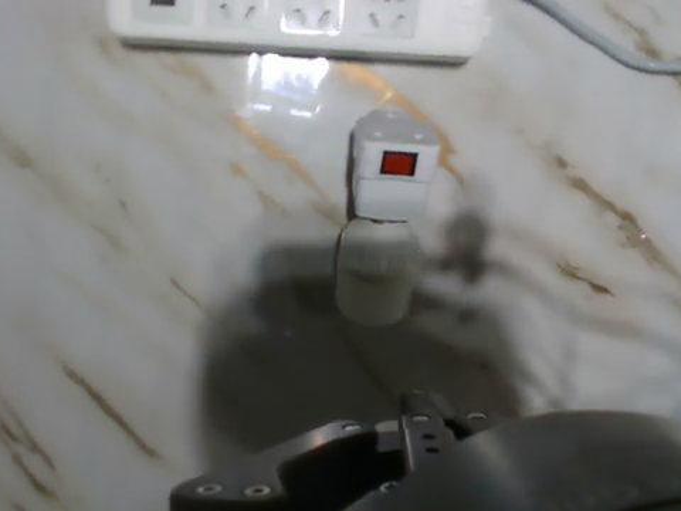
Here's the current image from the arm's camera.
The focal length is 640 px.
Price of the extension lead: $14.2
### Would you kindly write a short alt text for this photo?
A robot gripper hovers over a marble-patterned surface holding small white objects and a power strip.

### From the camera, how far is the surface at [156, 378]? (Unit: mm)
427 millimetres.

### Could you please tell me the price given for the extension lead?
$14.2

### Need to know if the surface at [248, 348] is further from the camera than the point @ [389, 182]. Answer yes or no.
Yes.

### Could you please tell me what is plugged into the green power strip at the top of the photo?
The power strip is actually white, and nothing appears plugged into the visible sockets.

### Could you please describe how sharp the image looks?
Somewhat soft and blurry.

